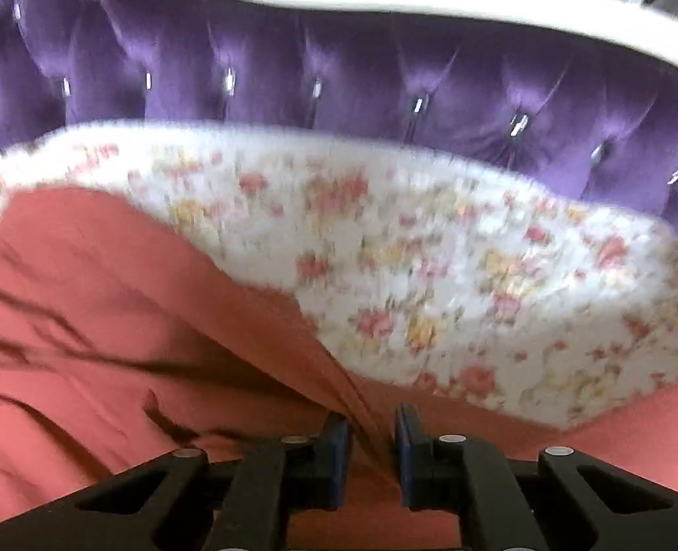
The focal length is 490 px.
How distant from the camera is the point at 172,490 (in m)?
0.08

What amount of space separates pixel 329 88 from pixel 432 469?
1.423 ft

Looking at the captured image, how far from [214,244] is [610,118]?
0.38 metres

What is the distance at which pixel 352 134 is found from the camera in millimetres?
477

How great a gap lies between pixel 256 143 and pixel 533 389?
1.084 feet

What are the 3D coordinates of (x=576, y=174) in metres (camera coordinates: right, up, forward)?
(0.237, 0.105, 0.444)

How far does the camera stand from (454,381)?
28.2 centimetres

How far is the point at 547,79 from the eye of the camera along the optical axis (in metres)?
0.40

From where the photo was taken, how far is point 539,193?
0.44 meters

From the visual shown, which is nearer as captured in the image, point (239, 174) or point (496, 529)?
point (496, 529)

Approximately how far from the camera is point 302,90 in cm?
46.7

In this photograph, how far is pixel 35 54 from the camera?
42.5 centimetres

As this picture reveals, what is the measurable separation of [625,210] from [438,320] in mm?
277

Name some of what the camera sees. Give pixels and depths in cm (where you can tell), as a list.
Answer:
- pants (52, 340)
- purple headboard (248, 83): 46.9 cm

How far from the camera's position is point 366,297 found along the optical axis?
327mm

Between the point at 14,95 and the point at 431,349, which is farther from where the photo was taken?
the point at 14,95

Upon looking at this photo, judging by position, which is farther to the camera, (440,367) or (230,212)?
(230,212)

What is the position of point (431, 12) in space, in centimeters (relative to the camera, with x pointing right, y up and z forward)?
(8.4, 25.4, 41.5)
